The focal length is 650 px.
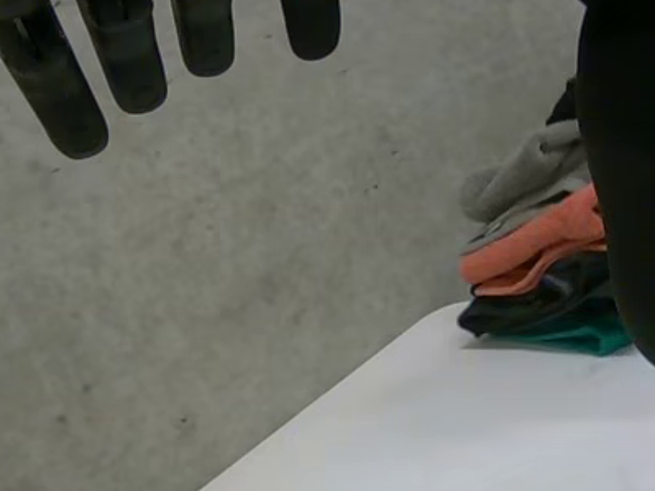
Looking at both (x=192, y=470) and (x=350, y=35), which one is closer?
(x=192, y=470)

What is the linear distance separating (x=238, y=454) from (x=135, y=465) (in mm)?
127

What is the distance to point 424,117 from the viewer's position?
3.543 feet

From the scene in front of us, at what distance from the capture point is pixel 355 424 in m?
0.69

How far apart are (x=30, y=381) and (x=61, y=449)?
0.08 meters

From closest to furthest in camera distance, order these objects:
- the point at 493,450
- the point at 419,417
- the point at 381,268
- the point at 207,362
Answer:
the point at 493,450
the point at 419,417
the point at 207,362
the point at 381,268

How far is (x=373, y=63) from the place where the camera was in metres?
1.03

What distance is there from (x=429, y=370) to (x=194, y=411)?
10.94 inches

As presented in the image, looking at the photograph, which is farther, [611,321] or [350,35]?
[350,35]

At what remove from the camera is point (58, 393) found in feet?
2.16

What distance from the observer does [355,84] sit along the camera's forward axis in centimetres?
100.1

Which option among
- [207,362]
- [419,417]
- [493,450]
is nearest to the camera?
[493,450]

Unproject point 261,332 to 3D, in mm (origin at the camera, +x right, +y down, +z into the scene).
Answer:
(-84, 111, 816)

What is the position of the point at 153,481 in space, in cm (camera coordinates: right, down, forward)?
(-19.3, 26.2, 69.7)

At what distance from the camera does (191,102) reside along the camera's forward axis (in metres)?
0.82

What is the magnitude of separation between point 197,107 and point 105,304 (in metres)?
0.28

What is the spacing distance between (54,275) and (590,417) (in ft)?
1.77

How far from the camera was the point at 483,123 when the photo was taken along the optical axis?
117.0 cm

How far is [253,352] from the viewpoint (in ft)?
2.64

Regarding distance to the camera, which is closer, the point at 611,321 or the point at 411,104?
the point at 611,321

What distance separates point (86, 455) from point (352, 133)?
577 millimetres

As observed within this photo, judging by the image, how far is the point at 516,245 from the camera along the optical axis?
0.63 metres

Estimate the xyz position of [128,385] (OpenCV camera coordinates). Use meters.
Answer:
(-0.220, 0.155, 0.703)
